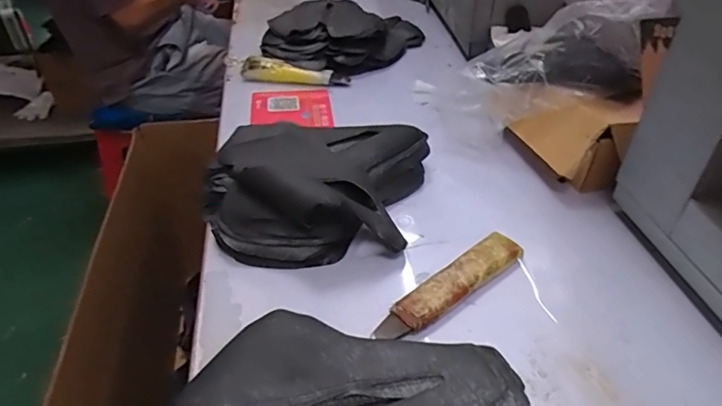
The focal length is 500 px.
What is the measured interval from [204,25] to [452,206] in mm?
1089

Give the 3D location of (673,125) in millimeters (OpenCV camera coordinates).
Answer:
(299, -74, 477)

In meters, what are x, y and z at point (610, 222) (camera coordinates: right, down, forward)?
(0.294, 0.022, 0.589)

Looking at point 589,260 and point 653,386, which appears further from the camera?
point 589,260

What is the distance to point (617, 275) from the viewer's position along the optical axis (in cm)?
53.4

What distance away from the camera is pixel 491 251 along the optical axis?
514 mm

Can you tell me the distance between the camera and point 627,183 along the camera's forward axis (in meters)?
0.560

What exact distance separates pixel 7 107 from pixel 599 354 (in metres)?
2.368

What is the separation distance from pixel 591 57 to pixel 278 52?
19.06 inches

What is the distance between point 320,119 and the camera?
0.749m

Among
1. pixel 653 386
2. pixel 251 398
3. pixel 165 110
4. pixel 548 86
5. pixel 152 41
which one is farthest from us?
pixel 165 110

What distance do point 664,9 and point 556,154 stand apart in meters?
0.195

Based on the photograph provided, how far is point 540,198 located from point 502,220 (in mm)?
63

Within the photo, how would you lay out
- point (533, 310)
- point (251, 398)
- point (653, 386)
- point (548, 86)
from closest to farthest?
point (251, 398) → point (653, 386) → point (533, 310) → point (548, 86)

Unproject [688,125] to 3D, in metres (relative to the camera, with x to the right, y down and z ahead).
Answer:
(0.302, -0.072, 0.459)

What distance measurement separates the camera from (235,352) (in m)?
0.417

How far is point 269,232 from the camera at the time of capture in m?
0.503

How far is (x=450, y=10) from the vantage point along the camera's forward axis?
94.3cm

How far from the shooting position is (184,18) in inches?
50.20

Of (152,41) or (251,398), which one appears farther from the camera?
(152,41)

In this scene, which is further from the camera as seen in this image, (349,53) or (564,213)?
(349,53)

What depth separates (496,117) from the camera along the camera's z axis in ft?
2.257

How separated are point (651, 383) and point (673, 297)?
0.126m
